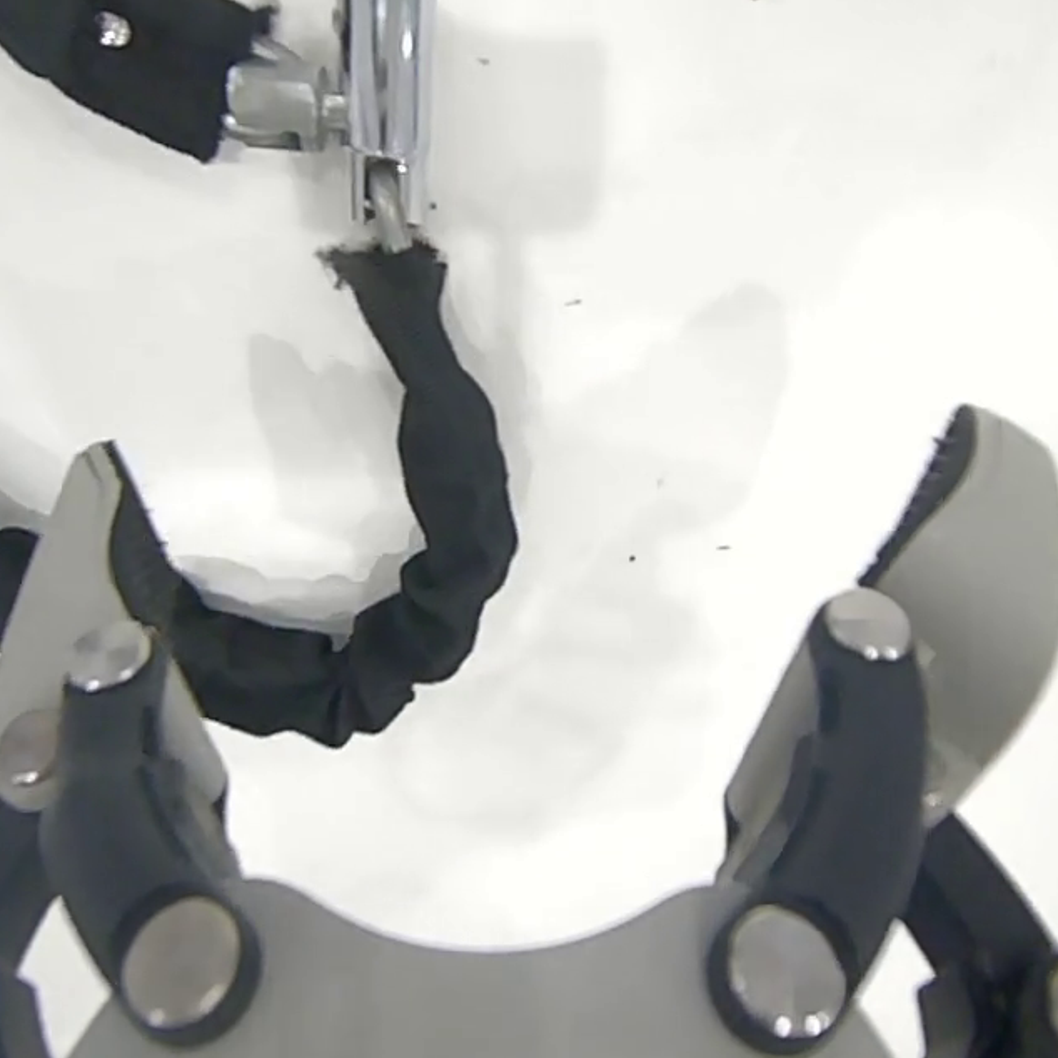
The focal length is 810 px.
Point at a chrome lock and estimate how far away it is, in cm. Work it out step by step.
Position in the image: (279, 104)
Edges: (228, 103), (430, 110)
Span in the image = √((430 − 228)² + (110 − 103)²) = 202 px
Physical span ≈ 4.0 cm
Depth = focal length × physical span / span in the image = 810 × 4.0 / 202 = 16.0 cm
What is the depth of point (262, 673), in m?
0.198
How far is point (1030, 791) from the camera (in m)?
0.243
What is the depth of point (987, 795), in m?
0.243
